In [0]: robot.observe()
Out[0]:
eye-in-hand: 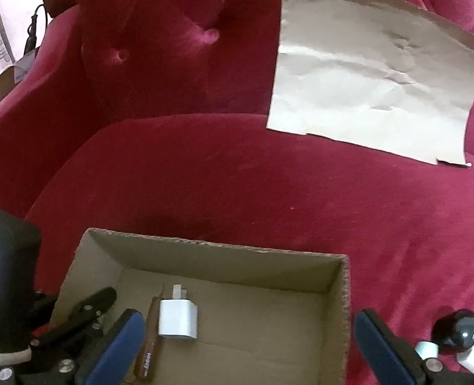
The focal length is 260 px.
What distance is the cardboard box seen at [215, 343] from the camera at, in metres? ~0.178m
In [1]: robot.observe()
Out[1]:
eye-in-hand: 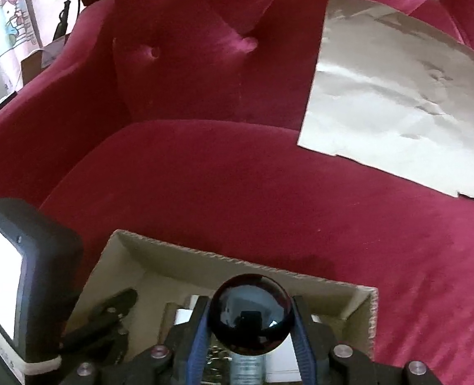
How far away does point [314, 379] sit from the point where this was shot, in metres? ~0.058m
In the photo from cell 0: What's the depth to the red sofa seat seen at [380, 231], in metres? ~0.223m
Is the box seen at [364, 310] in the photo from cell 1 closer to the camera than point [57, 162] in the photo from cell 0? yes
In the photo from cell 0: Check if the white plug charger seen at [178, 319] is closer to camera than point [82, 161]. yes
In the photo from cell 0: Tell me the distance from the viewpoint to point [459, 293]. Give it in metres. ~0.161m
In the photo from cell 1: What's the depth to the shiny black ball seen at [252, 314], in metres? ~0.092m
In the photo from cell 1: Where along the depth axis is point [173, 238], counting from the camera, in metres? ~0.267m
